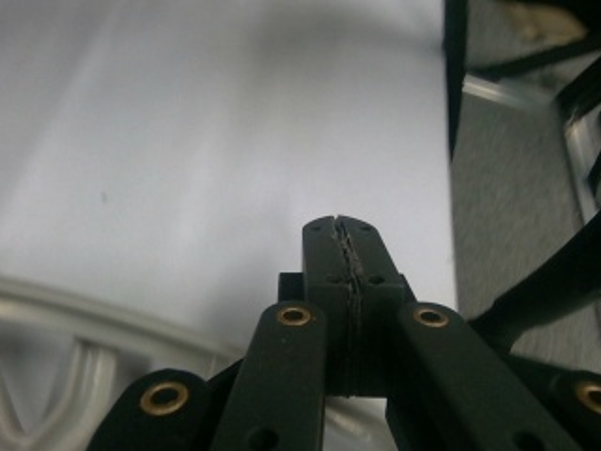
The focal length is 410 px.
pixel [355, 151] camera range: 0.16 m.
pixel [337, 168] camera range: 0.16 m.
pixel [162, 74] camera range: 0.16 m.
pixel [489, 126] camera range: 1.16 m.
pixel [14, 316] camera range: 0.09 m.
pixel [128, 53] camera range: 0.16 m.
